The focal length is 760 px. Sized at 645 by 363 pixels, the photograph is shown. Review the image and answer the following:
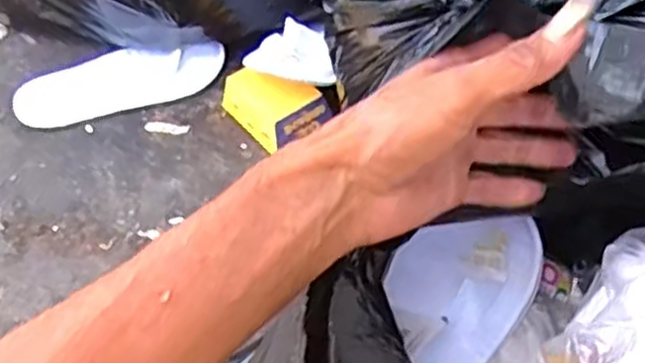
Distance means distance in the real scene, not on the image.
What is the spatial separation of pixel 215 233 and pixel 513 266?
352 mm

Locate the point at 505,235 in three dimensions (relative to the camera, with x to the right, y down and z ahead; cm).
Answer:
(14.9, 4.5, 61.2)

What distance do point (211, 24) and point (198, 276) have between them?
2.078 feet

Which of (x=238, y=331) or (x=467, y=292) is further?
(x=467, y=292)

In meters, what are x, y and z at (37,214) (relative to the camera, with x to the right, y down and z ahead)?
(-0.322, 0.038, 0.860)

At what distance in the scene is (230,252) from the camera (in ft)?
1.02

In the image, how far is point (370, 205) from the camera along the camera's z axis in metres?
0.34

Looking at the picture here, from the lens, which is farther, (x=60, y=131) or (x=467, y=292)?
(x=60, y=131)

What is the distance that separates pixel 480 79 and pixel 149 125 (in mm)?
660

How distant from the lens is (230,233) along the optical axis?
31.3 cm

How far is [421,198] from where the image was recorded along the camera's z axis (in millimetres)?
365

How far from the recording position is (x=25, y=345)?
0.934 ft

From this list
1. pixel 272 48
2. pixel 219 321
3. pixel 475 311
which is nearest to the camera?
pixel 219 321

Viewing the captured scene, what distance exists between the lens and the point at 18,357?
0.28m

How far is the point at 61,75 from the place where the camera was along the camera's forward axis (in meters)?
0.96

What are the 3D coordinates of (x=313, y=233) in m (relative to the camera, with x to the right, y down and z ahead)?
(-0.004, 0.023, 0.325)

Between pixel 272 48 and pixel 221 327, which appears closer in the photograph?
pixel 221 327

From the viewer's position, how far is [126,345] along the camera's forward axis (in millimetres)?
291

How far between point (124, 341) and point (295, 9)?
2.306 feet

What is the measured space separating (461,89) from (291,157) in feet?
0.25

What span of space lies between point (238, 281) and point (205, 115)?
646 mm

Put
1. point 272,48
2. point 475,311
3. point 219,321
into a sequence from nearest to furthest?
point 219,321 → point 475,311 → point 272,48

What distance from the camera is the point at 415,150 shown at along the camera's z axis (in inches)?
12.74
